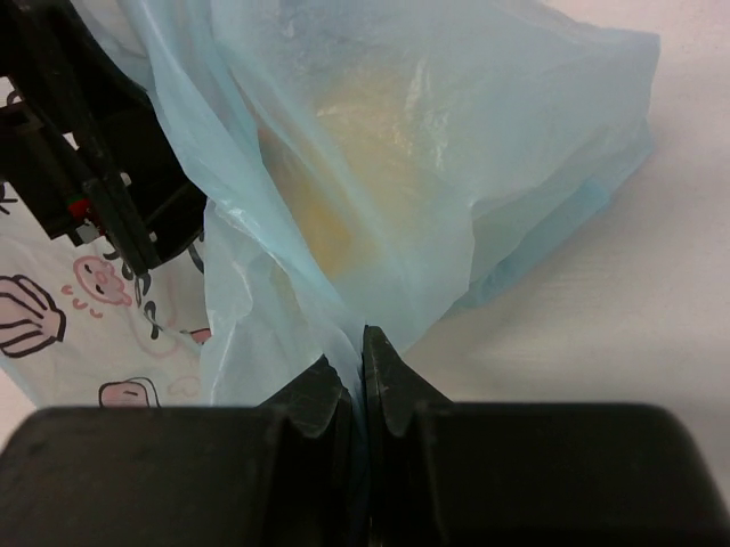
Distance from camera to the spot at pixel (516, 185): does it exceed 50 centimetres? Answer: no
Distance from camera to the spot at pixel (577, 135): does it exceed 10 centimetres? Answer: yes
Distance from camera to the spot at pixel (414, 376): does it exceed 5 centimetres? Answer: yes
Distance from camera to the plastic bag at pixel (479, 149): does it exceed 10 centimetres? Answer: yes
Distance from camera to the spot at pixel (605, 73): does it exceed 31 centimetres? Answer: no
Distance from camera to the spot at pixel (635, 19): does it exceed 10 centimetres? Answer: yes
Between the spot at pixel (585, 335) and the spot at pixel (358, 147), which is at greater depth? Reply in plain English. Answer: The spot at pixel (358, 147), by depth.
